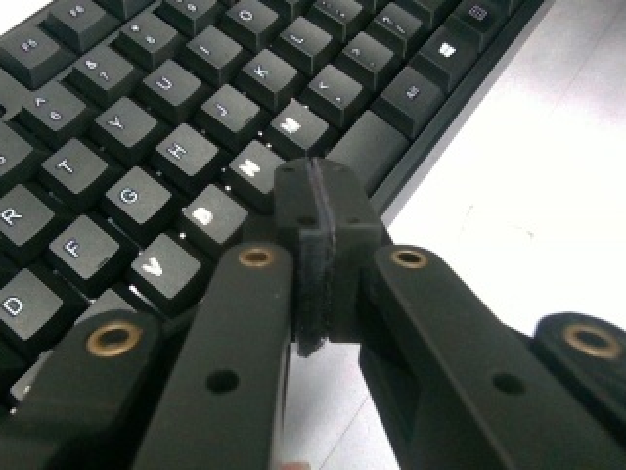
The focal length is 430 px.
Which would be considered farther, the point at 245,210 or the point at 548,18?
the point at 548,18

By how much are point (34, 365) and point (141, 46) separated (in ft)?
0.31

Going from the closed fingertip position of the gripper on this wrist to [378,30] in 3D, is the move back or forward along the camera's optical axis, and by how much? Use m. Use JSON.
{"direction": "forward", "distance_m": 0.038}

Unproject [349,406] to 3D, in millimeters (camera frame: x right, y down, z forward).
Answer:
(10, 48, 119)

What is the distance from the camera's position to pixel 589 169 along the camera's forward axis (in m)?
0.16

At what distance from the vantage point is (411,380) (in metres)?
0.07

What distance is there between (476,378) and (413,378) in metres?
0.01

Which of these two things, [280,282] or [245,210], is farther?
[245,210]

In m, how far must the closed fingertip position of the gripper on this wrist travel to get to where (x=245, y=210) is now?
0.02

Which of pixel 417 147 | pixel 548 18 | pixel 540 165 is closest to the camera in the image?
pixel 417 147

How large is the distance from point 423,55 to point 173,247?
104 millimetres

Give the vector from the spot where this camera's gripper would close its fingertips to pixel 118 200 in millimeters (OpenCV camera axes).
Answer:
(-48, -4, 1)

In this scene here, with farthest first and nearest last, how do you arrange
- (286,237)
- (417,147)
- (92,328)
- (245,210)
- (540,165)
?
1. (540,165)
2. (417,147)
3. (245,210)
4. (286,237)
5. (92,328)

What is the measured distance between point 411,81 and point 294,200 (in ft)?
0.24

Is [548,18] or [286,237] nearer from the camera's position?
[286,237]

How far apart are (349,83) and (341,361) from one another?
0.09 m

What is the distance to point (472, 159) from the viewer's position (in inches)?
6.15

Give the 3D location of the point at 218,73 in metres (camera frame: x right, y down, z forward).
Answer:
(-0.029, -0.050, 0.129)

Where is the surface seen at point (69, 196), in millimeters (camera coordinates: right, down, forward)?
(-65, -10, 108)

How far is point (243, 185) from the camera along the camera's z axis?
11.8cm

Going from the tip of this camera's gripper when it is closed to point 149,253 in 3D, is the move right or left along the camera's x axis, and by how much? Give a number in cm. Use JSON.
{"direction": "left", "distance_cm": 3.8}

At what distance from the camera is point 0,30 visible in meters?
0.15

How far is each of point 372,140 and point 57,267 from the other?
9.5 cm

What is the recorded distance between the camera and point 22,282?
0.10 metres

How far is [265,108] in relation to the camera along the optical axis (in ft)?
0.43

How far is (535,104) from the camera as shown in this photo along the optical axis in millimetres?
170

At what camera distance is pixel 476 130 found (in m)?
0.16
